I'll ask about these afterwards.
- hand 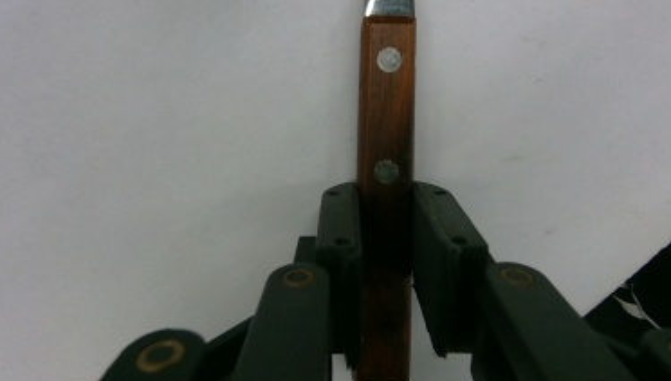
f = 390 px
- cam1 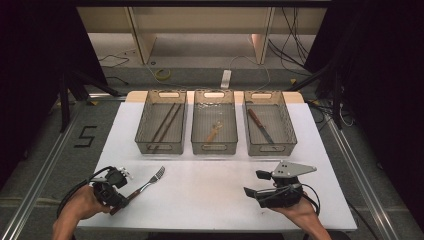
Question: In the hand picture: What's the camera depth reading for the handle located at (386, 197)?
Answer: 3.5in.

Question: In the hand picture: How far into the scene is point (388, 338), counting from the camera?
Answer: 3.7in.

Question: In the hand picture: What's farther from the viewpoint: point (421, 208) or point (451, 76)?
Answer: Point (451, 76).

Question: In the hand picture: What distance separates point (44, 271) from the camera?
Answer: 4.5in.

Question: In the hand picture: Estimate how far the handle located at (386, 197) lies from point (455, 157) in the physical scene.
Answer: 1.2in.

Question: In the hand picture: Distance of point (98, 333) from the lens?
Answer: 4.6in.

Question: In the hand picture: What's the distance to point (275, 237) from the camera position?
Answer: 4.4in.

